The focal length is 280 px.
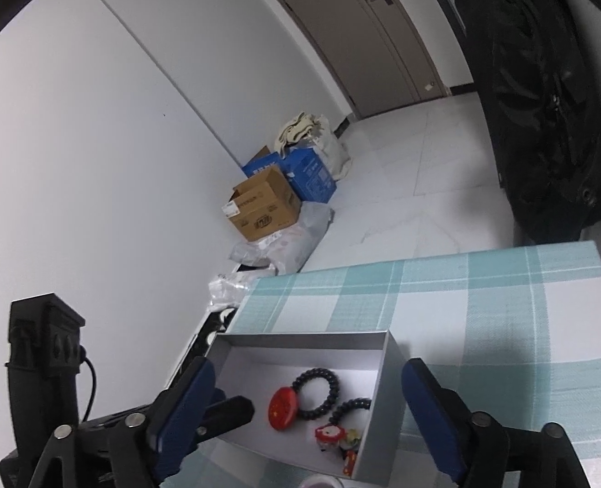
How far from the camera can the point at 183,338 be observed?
1.048 meters

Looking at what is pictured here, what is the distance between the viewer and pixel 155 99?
104.1 cm

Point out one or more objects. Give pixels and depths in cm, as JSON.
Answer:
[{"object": "checked cloth", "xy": [508, 315], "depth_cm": 17.8}]

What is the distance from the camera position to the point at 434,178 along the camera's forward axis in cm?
112.7

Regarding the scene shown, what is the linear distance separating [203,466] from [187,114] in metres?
1.356

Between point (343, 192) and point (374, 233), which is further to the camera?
point (343, 192)

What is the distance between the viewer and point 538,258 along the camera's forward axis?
0.191 m

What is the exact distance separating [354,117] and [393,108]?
37.3cm

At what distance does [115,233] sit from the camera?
0.898m

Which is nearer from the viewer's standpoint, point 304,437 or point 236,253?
point 304,437

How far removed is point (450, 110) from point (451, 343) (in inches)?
78.45

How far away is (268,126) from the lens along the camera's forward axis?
1.599 m

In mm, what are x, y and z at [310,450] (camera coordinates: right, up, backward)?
(7, -166, -183)

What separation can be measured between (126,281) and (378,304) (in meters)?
0.976

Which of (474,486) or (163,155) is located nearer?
(474,486)

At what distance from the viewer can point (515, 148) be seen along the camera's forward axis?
275mm

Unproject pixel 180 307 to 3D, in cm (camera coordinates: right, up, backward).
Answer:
(-49.6, -25.0, -106.6)

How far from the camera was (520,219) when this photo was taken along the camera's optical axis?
1.151 ft
